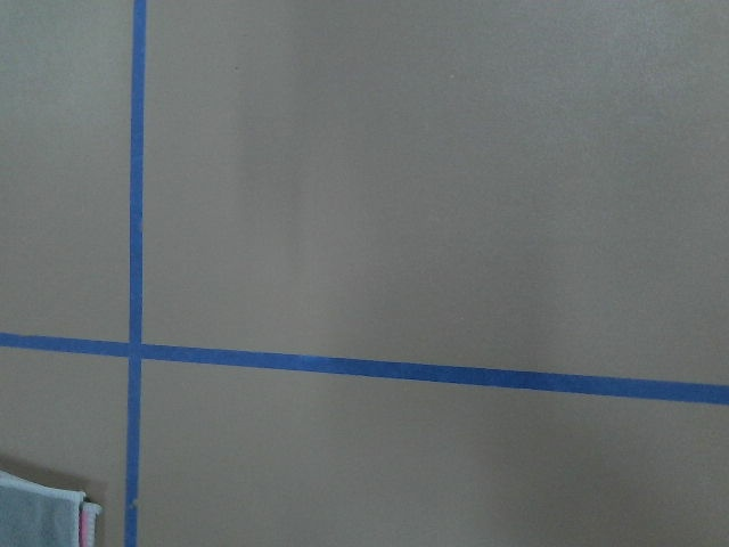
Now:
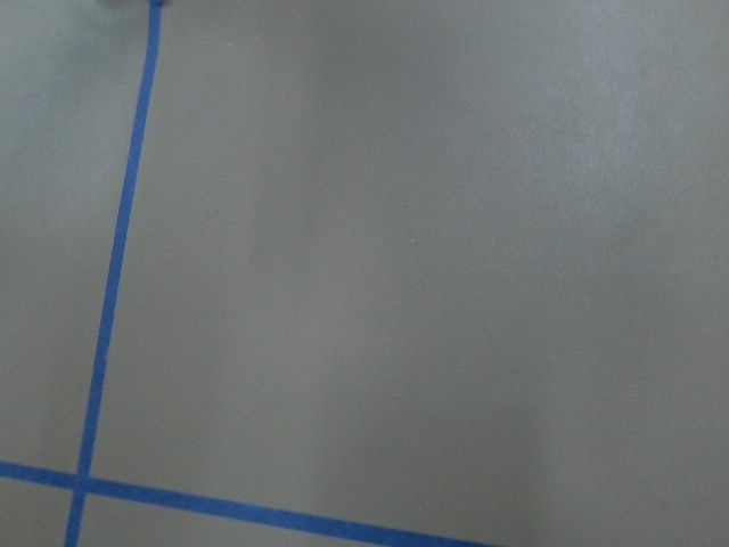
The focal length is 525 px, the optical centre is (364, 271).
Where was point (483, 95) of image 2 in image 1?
out of view
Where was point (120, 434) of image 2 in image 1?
[165, 301]
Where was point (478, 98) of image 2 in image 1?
out of view
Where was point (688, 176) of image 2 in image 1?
out of view
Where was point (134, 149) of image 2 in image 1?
out of view
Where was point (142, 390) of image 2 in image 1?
[181, 256]
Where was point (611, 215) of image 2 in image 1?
out of view
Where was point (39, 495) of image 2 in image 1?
[96, 364]
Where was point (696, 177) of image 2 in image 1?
out of view
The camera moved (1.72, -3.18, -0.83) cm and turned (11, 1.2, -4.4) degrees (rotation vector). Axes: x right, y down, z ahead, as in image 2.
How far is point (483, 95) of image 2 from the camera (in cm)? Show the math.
Same point in image 1: out of view, so can't triangulate
Estimated depth ≈ 34.7 cm
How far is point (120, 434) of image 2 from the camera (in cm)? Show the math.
Same point in image 1: (165, 301)
Lens distortion: small
With the camera's turn undone = (165, 301) rotated by (-11, -1.2, 4.4) degrees = (141, 389)
Shift in y = 389 - 434 = -45 px
Pixels from centre = 389 - 271 = 118 px
Depth = (focal length · move down - pixels from centre · move ahead) / shift = (525 · (-3.18) - 118 · (-0.83)) / (-45) = (-1669.5 - (-97.94)) / (-45) = -1571.56 / (-45) = 34.9 cm
